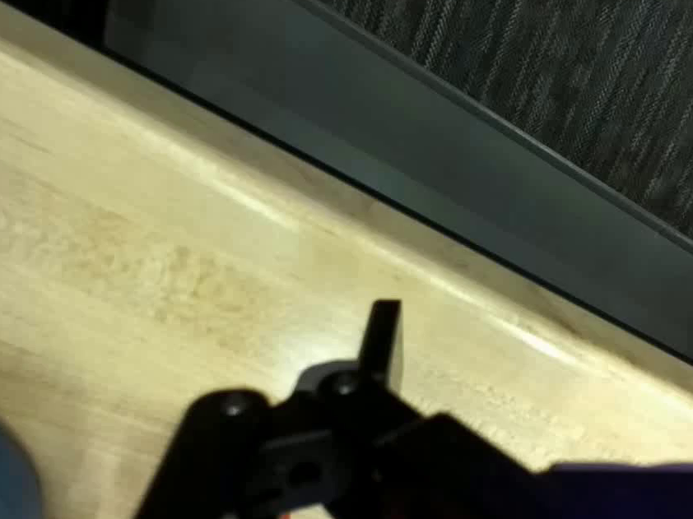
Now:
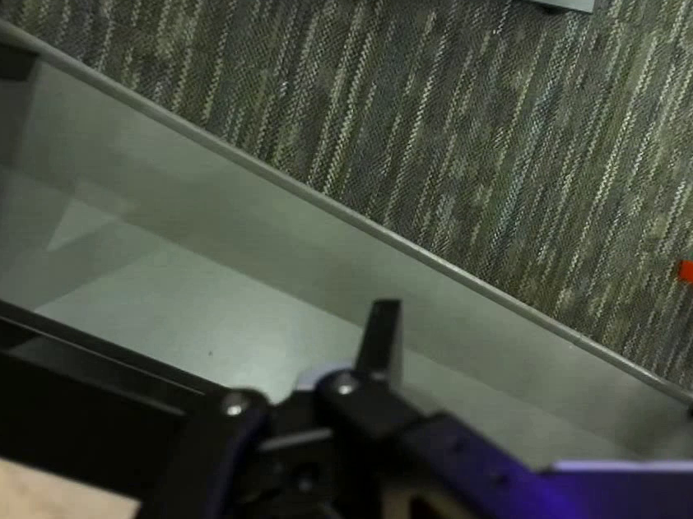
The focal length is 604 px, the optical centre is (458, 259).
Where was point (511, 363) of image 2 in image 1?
[594, 248]
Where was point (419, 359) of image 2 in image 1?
[505, 236]
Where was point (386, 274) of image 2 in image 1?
[480, 151]
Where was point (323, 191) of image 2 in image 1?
[425, 64]
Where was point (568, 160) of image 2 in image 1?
[674, 43]
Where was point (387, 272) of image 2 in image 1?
[481, 150]
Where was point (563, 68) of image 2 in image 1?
out of view
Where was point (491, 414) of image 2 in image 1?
[570, 295]
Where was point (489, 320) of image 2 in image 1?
[576, 204]
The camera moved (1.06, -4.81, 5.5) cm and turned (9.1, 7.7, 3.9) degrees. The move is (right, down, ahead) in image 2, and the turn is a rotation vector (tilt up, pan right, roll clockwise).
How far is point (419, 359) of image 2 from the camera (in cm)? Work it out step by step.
In image 1: (505, 236)
Lens distortion: small
With the camera's turn undone = (505, 236) rotated by (-9.1, -7.7, -3.9) degrees = (425, 332)
Shift in y = 332 - 359 = -27 px
Pixels from centre = 332 - 259 = 73 px
Depth = (focal length · move down - pixels from centre · move ahead) / shift = (604 · (-4.81) - 73 · 5.5) / (-27) = (-2905.24 - 401.5) / (-27) = -3306.74 / (-27) = 122.5 cm
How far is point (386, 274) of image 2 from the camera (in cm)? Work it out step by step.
In image 1: (480, 151)
Lens distortion: small
With the camera's turn undone = (480, 151) rotated by (-9.1, -7.7, -3.9) degrees = (395, 249)
Shift in y = 249 - 274 = -25 px
Pixels from centre = 249 - 259 = -10 px
Depth = (focal length · move down - pixels from centre · move ahead) / shift = (604 · (-4.81) - (-10) · 5.5) / (-25) = (-2905.24 - (-55)) / (-25) = -2850.24 / (-25) = 114.0 cm
